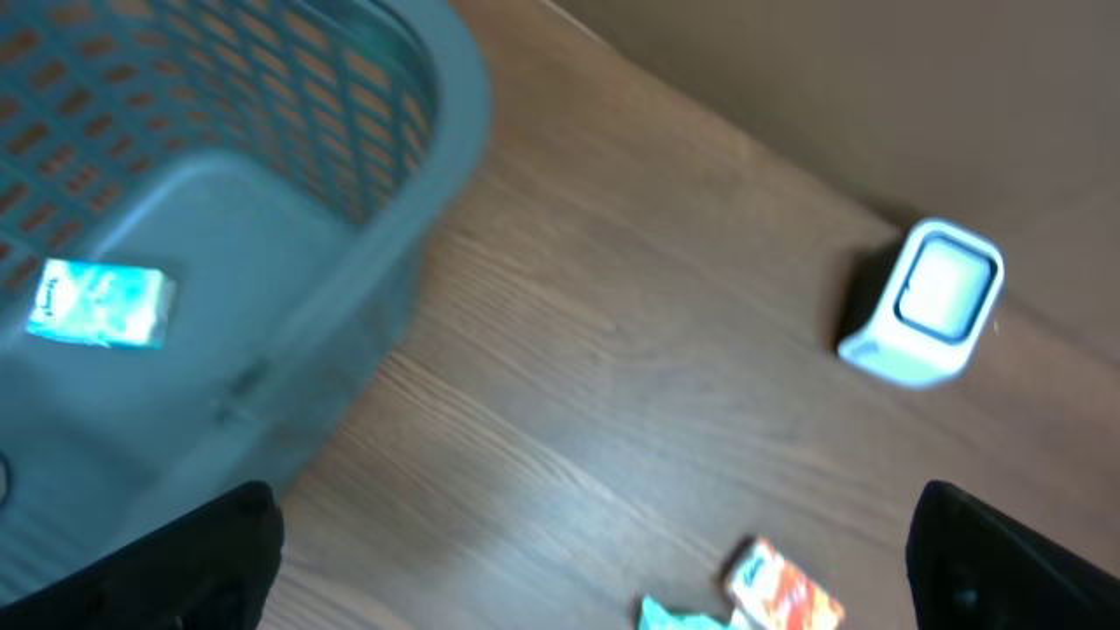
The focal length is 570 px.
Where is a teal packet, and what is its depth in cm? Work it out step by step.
Position in the image: (102, 303)
Edges: (96, 344), (104, 265)
Apparent size = √((104 − 96)² + (344 − 265)²) = 79 px
Real size ≈ 5.4 cm
Depth = focal length × real size ÷ apparent size = 570 × 5.4 ÷ 79 = 39.0 cm
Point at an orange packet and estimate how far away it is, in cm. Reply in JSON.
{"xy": [776, 594], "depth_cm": 43.1}
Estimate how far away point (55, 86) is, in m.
0.340
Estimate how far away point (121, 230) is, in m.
0.423
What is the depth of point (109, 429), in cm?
39.0
